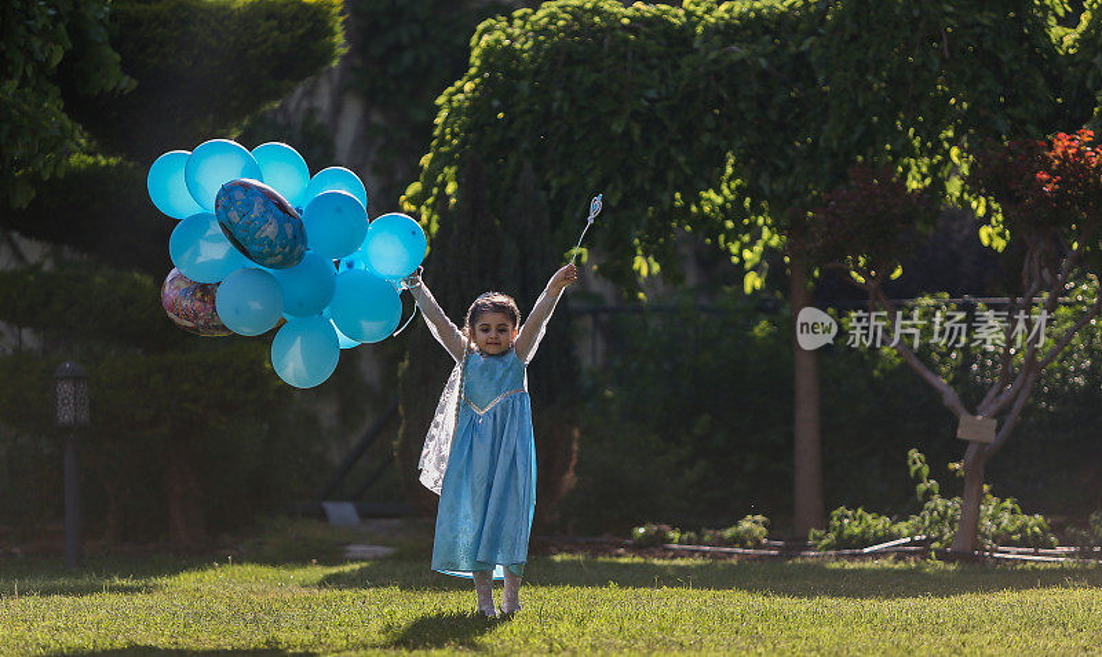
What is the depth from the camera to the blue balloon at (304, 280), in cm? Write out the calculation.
Edge pixels: (307, 251), (307, 317)
Actual span parallel to the image plane ≈ 24.7 cm
Span in pixels = 317 − 251 = 66 px
Focal length ≈ 2720 px
Depth = focal length × actual span ÷ span in pixels = 2720 × 24.7 ÷ 66 = 1017.9 cm
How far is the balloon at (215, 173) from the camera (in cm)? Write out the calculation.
Edge pixels: (188, 191), (249, 151)
Actual span parallel to the image plane ≈ 27.7 cm
Span in pixels = √((249 − 188)² + (191 − 151)²) = 73 px
Depth = focal length × actual span ÷ span in pixels = 2720 × 27.7 ÷ 73 = 1032.1 cm
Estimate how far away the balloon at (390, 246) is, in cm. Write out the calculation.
Edge pixels: (394, 212), (394, 280)
Actual span parallel to the image plane ≈ 27.4 cm
Span in pixels = 280 − 212 = 68 px
Depth = focal length × actual span ÷ span in pixels = 2720 × 27.4 ÷ 68 = 1096.0 cm
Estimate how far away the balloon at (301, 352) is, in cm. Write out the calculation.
Edge pixels: (305, 317), (305, 389)
Actual span parallel to the image plane ≈ 27.6 cm
Span in pixels = 389 − 317 = 72 px
Depth = focal length × actual span ÷ span in pixels = 2720 × 27.6 ÷ 72 = 1042.7 cm
